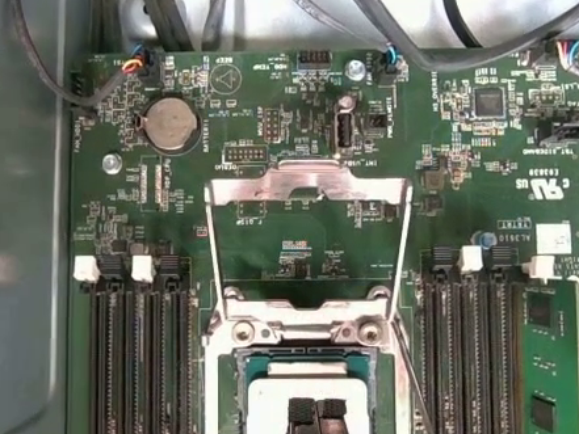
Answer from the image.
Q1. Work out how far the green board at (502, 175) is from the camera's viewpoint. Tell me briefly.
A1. The z-distance from the camera to the green board at (502, 175) is 19.9 cm.

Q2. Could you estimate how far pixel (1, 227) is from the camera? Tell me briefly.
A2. Pixel (1, 227) lies at roughly 16.0 cm from the camera.

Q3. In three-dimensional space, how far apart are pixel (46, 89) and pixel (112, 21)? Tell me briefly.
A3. The direct distance between pixel (46, 89) and pixel (112, 21) works out to 5.2 cm.

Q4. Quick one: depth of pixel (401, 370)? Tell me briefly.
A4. The distance from the camera to pixel (401, 370) is 19.2 cm.

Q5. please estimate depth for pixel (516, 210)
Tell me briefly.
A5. The camera is separated from pixel (516, 210) by 19.8 cm.

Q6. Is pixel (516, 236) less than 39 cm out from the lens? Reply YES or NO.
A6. YES

